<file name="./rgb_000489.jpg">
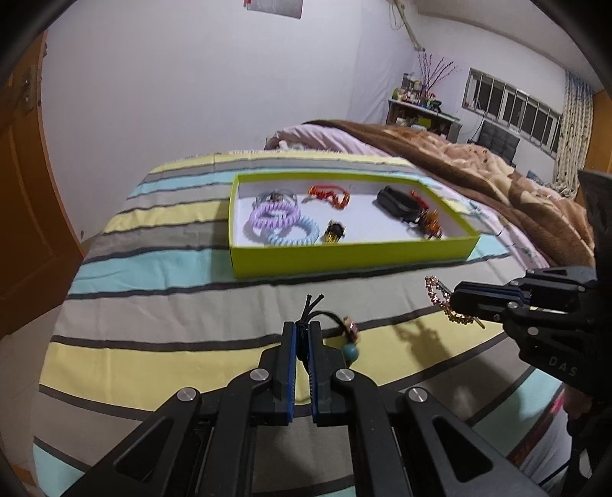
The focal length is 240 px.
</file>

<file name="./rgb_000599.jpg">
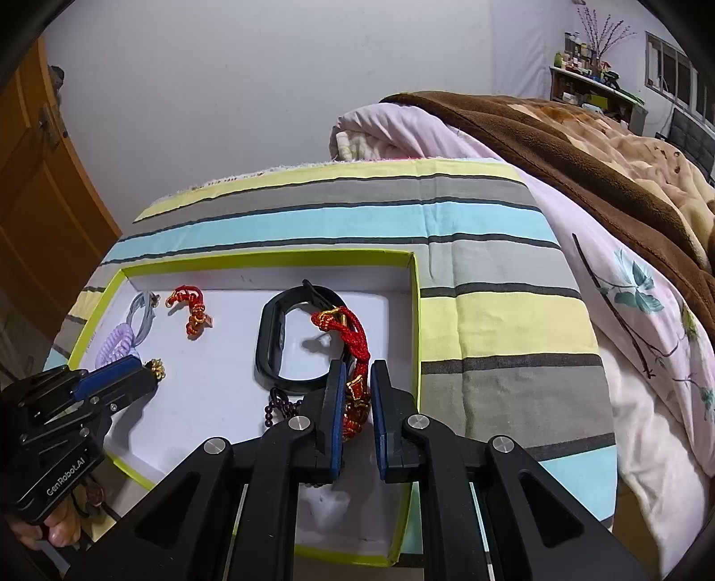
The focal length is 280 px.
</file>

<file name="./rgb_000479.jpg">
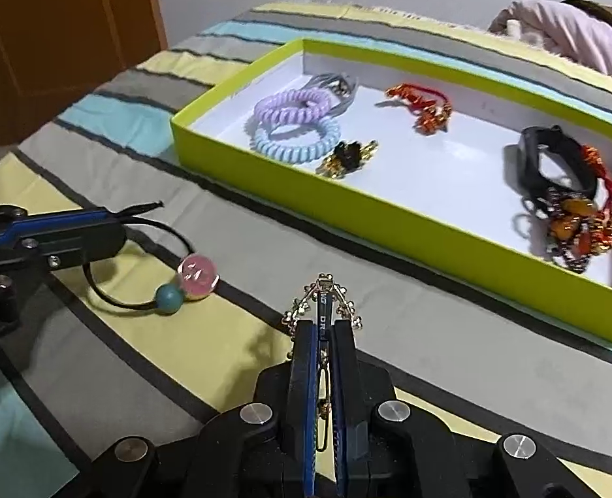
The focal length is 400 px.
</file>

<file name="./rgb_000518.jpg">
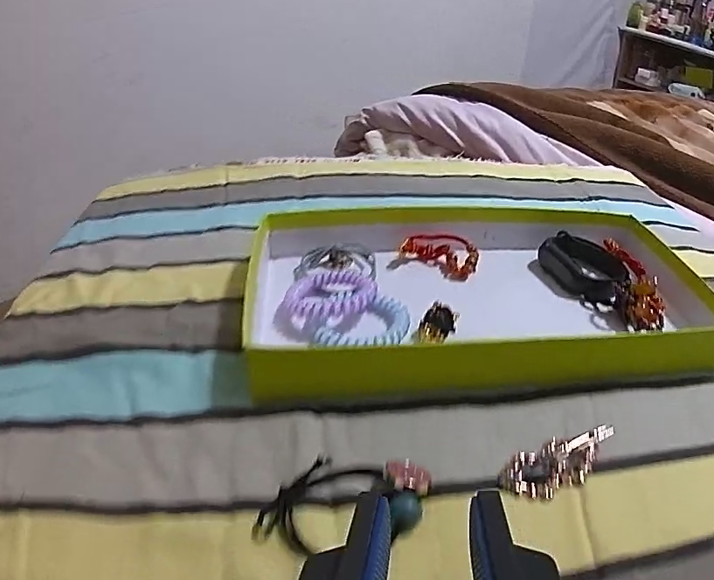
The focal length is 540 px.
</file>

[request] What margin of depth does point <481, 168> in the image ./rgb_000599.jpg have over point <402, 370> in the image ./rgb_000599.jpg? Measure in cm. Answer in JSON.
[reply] {"estimate_cm": 12.0}
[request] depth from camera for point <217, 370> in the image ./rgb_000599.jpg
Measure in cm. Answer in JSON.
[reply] {"estimate_cm": 15.5}
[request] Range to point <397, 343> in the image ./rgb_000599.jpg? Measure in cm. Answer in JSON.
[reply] {"estimate_cm": 15.1}
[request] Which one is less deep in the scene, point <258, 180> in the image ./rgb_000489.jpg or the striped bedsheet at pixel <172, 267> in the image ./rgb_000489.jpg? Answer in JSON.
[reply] {"estimate": "striped bedsheet at pixel <172, 267> in the image ./rgb_000489.jpg"}
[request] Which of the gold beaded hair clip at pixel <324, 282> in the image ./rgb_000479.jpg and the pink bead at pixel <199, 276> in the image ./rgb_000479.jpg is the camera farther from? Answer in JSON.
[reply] {"estimate": "pink bead"}
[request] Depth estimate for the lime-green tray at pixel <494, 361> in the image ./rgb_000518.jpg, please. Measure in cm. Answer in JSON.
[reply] {"estimate_cm": 24.9}
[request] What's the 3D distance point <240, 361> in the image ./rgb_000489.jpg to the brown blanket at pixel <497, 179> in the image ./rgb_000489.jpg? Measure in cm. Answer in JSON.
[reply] {"estimate_cm": 101.9}
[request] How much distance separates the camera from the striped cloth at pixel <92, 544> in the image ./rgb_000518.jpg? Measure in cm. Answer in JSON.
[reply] {"estimate_cm": 18.2}
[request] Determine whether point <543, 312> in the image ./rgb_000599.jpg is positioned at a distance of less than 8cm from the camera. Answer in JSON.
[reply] {"estimate": false}
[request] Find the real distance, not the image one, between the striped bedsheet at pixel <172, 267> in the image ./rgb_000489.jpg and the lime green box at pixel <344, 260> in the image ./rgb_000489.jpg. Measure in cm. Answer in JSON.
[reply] {"estimate_cm": 15.5}
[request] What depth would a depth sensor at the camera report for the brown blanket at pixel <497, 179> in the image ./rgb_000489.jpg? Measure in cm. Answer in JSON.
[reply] {"estimate_cm": 63.5}
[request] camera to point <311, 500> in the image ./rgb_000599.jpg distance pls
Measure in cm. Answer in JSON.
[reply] {"estimate_cm": 10.5}
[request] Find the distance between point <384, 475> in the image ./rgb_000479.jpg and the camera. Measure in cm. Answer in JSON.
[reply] {"estimate_cm": 6.7}
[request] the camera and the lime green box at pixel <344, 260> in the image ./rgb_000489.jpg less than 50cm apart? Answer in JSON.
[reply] {"estimate": true}
